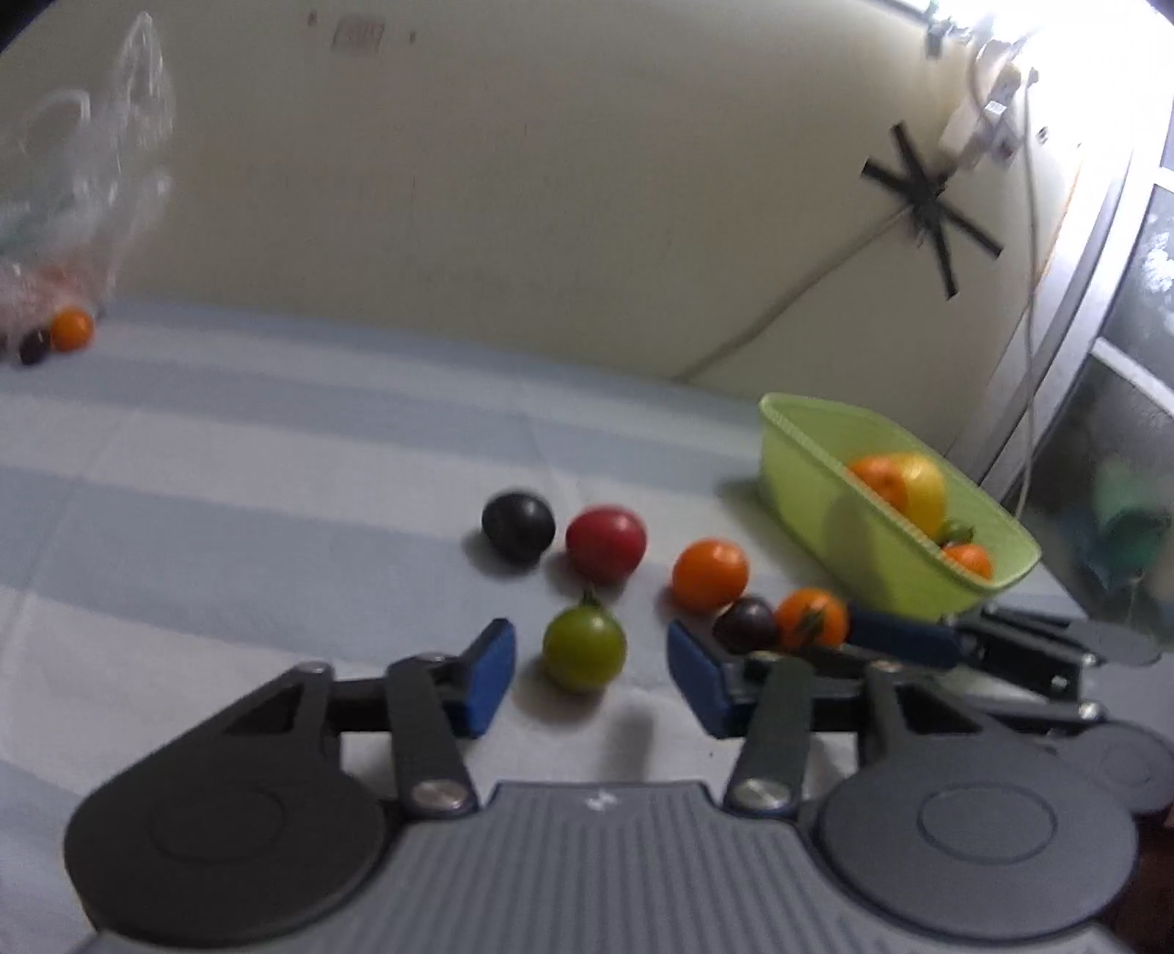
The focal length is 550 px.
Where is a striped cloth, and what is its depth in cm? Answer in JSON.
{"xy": [230, 498], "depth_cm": 17.3}
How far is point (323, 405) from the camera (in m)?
0.246
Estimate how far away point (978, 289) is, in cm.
46.8
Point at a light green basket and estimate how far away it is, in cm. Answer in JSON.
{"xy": [886, 564], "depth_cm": 22.8}
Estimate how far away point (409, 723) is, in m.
0.077
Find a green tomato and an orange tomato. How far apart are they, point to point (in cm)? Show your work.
Green tomato: at (585, 643), depth ≈ 15.2 cm
Orange tomato: at (711, 574), depth ≈ 19.5 cm
Offset across the image ≈ 4.7 cm
Depth offset = 19.5 - 15.2 = 4.3 cm
Total distance = √(offset across the image² + depth offset²) = √(4.7² + 4.3²) = 6.4 cm
